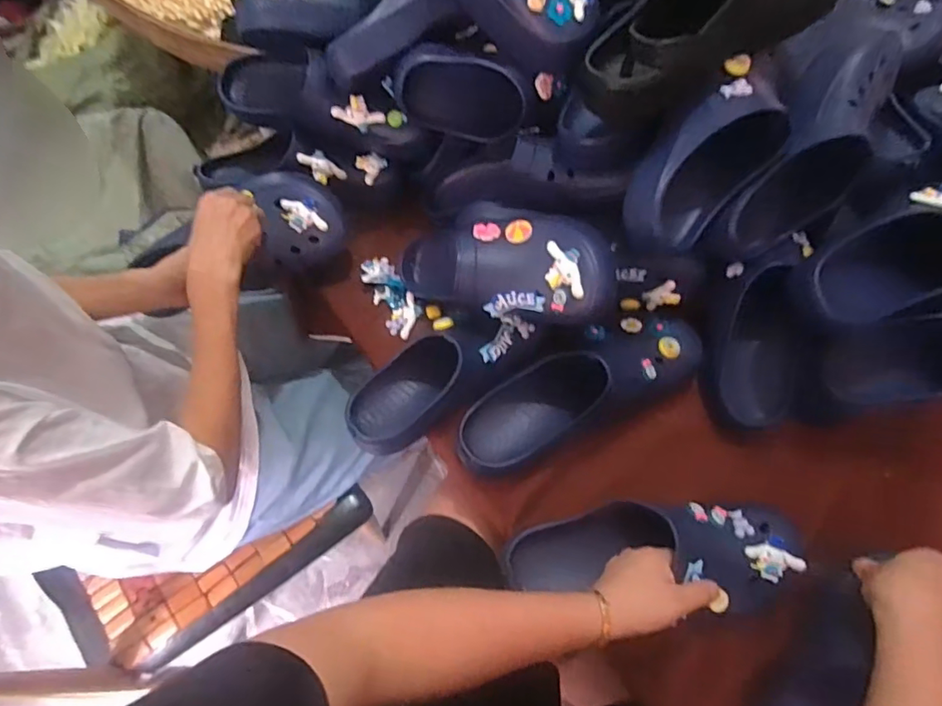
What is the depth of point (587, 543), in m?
0.49
